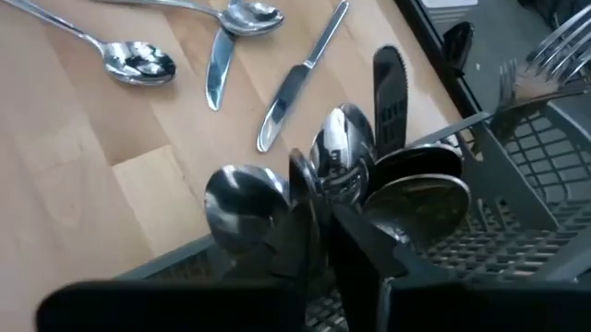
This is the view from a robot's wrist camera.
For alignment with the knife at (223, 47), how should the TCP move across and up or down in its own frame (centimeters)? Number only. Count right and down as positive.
[-8, -6]

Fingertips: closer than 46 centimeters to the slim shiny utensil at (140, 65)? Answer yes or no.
Yes.

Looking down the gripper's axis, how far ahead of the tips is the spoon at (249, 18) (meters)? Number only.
0.22

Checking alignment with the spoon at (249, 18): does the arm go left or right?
left

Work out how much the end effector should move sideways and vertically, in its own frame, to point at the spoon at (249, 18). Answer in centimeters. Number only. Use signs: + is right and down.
[-5, -8]

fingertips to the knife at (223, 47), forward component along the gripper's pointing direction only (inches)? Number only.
8

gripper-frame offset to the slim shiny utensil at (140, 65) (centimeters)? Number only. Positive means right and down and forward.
[-13, -5, 15]

